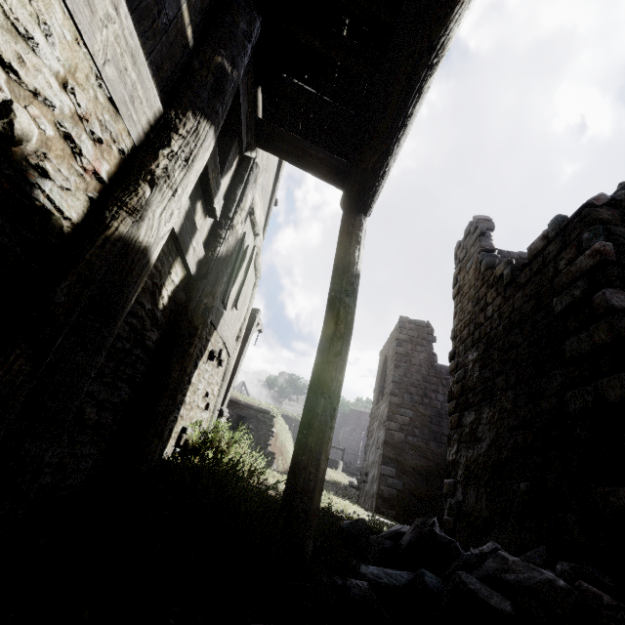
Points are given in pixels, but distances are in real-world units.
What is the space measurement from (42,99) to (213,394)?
23.3 ft

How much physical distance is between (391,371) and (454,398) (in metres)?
8.73

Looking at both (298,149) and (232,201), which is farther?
(298,149)

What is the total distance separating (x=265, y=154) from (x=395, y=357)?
13.6 meters

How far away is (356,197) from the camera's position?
4688 millimetres

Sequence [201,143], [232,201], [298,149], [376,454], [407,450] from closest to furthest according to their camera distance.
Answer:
[201,143], [232,201], [298,149], [407,450], [376,454]

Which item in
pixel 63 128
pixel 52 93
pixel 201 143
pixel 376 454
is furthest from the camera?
pixel 376 454

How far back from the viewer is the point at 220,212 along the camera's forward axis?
4262mm

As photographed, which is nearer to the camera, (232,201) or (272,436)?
(232,201)

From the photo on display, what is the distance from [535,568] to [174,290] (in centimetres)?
457

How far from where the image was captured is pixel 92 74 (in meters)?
1.73

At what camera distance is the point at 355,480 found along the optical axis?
24297mm

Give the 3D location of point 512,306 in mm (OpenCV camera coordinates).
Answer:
(4461, -142, 6980)

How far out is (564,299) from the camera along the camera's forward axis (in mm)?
5160

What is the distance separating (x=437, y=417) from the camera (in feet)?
52.6

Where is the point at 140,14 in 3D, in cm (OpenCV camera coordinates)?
(-108, -186, 195)

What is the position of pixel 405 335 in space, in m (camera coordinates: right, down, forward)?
(5.40, 1.33, 18.11)

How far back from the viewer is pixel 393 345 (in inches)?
751

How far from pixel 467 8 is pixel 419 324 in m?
16.9

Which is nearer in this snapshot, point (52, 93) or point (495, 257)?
point (52, 93)

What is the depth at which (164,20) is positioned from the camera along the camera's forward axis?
2191mm

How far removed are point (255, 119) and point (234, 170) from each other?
2.81 feet

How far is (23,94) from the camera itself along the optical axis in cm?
143
